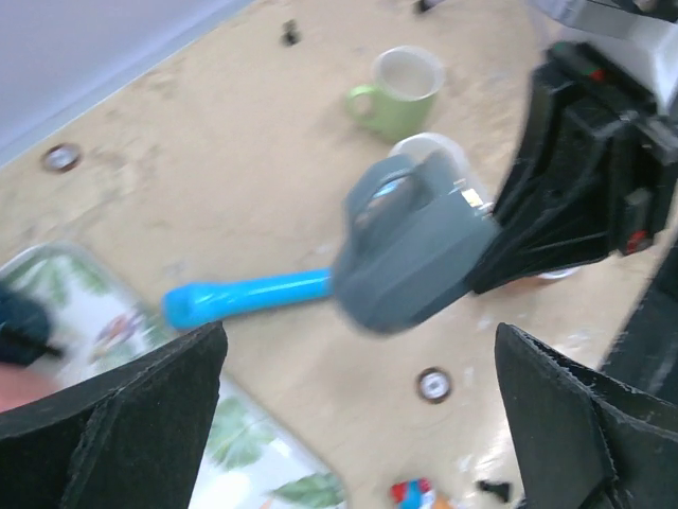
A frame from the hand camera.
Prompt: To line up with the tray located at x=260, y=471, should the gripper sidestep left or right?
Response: left

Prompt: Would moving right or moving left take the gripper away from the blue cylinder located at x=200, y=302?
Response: right

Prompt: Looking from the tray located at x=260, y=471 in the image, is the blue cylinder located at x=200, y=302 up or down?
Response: up

